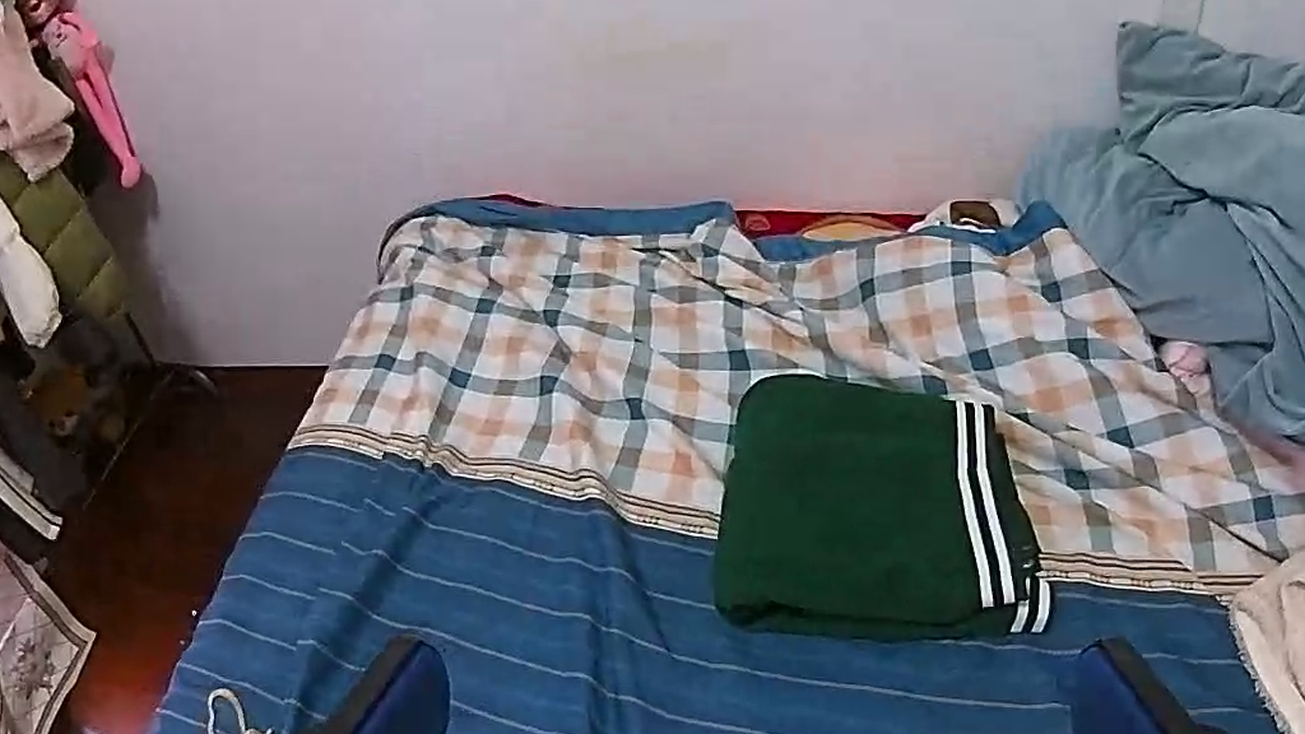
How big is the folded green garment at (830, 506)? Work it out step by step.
Actual span ~ 29.9 cm
Edge pixels: (723, 499), (1029, 519)
Span in the image = sqrt((1029 - 723)**2 + (519 - 499)**2) = 307 px
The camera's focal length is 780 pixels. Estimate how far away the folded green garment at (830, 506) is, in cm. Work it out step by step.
Distance from the camera = focal length * actual span / span in the image = 780 * 29.9 / 307 = 76.0 cm
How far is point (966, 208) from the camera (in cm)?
108.9
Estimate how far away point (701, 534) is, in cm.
80.6
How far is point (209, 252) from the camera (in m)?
1.333
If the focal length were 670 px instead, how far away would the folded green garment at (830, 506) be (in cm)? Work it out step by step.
Distance from the camera = focal length * actual span / span in the image = 670 * 29.9 / 307 = 65.3 cm
